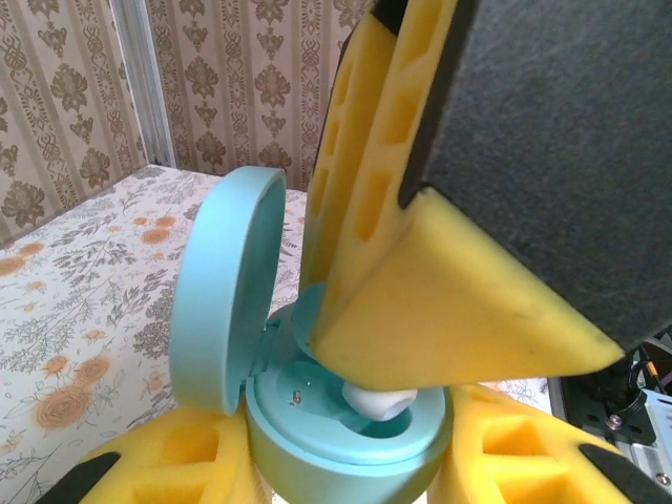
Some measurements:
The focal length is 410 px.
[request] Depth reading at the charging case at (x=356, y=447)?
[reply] 6.1 cm
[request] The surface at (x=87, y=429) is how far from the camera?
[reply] 35.0 cm
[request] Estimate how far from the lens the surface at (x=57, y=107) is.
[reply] 63.1 cm
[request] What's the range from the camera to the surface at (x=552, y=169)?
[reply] 4.0 cm
